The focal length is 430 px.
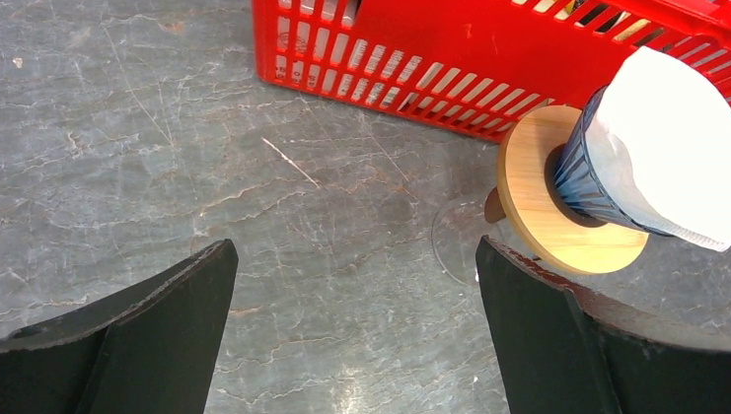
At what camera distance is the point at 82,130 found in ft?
1.103

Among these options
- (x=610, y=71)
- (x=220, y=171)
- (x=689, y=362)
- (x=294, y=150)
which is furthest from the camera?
(x=294, y=150)

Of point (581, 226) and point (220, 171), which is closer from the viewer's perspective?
point (581, 226)

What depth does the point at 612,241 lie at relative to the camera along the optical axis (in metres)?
0.281

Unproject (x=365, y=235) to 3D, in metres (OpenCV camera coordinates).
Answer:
(0.000, 0.025, 0.385)

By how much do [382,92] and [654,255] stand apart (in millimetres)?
370

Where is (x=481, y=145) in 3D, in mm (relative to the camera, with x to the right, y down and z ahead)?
(125, -66, 457)

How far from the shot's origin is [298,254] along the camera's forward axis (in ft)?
1.185

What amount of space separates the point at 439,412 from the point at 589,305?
1.016 feet

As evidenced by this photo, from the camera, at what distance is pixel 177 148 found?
0.355 metres

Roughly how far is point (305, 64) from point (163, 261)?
0.194m

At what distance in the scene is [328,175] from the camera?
1.282 ft

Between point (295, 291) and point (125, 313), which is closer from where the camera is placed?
point (125, 313)

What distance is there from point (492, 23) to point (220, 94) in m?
0.240

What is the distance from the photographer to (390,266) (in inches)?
15.10

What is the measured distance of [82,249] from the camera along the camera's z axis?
312 millimetres

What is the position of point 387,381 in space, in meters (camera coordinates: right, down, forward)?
(0.018, 0.144, 0.353)

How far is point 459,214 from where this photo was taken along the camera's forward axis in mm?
422

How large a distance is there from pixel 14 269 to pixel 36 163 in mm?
81

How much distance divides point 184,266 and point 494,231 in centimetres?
36.3

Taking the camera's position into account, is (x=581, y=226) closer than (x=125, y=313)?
No

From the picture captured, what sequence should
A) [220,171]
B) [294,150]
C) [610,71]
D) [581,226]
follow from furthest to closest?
[294,150] → [220,171] → [610,71] → [581,226]

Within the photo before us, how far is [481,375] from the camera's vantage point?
380 millimetres
